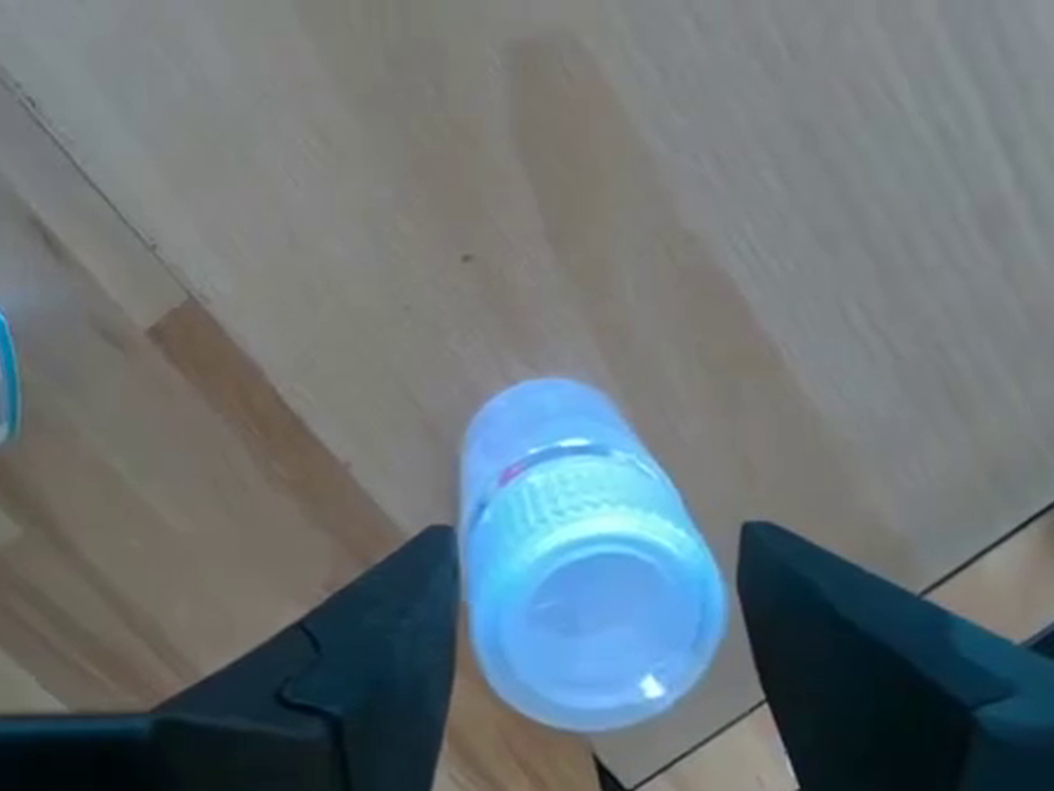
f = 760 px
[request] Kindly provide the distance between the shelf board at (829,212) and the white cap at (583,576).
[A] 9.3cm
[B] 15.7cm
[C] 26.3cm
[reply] A
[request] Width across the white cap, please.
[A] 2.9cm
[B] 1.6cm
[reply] A
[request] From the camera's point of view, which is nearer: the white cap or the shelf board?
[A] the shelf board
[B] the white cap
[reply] B
